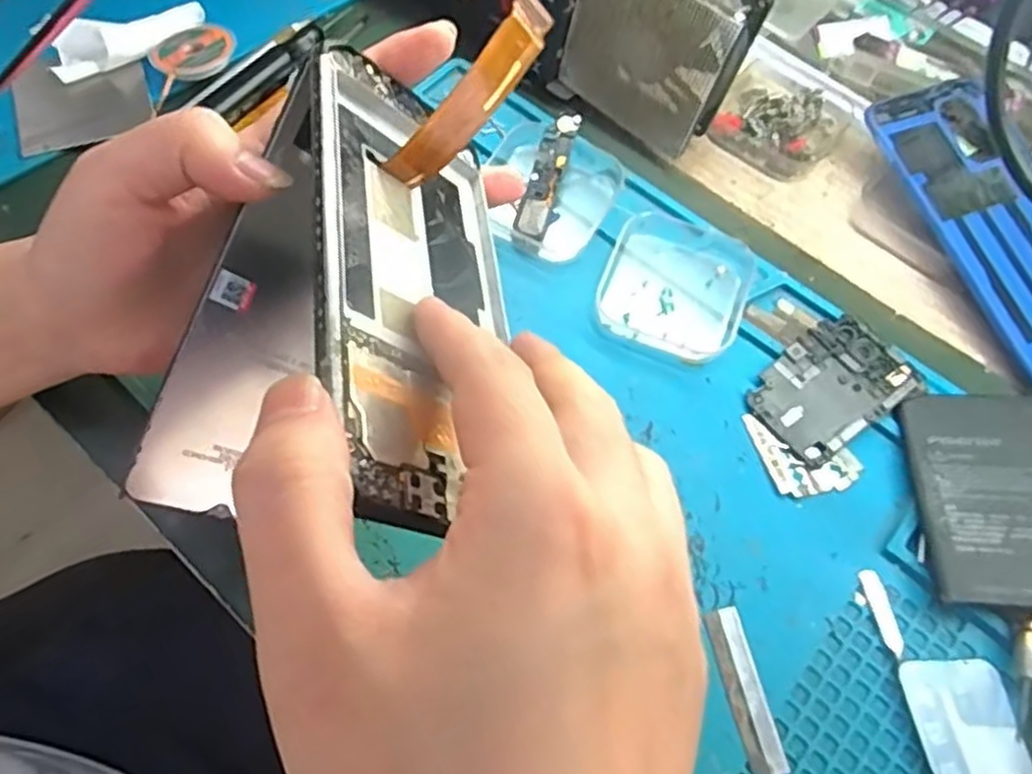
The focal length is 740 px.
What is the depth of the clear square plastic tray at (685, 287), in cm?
34.7
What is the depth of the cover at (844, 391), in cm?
32.5
